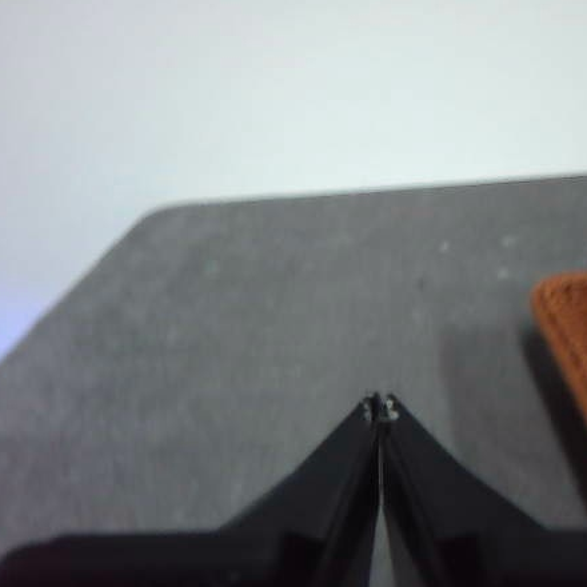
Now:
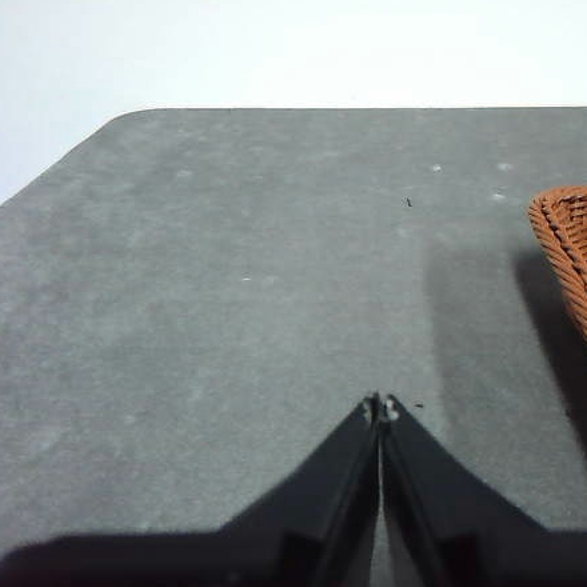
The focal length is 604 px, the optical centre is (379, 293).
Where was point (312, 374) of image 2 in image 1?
hidden
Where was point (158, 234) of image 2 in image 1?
[192, 330]
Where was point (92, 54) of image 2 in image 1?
[123, 159]
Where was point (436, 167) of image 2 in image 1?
[445, 246]
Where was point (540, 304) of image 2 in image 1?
[549, 382]
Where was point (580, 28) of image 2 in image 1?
[571, 105]
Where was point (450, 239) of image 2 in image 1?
[461, 319]
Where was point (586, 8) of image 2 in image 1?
[574, 87]
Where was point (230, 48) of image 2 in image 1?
[248, 146]
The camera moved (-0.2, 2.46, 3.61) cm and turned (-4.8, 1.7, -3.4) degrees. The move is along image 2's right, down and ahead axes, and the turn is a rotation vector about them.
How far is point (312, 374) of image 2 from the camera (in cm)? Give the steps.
Match in image 1: hidden, so can't triangulate
Depth ≈ 32.4 cm
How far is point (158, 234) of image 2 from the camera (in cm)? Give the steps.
Match in image 1: (192, 330)
Lens distortion: small
Without the rotation = (192, 330) rotated by (4.8, -1.7, 3.4) degrees = (172, 268)
Disparity in y = 268 − 234 = 34 px
Pixels from centre = 268 − 293 = -25 px
Depth = (focal length × move down − pixels from centre × move ahead) / disparity = (604 × 2.46 − (-25) × 3.61) / 34 = (1485.84 − (-90.25)) / 34 = 1576.09 / 34 = 46.4 cm
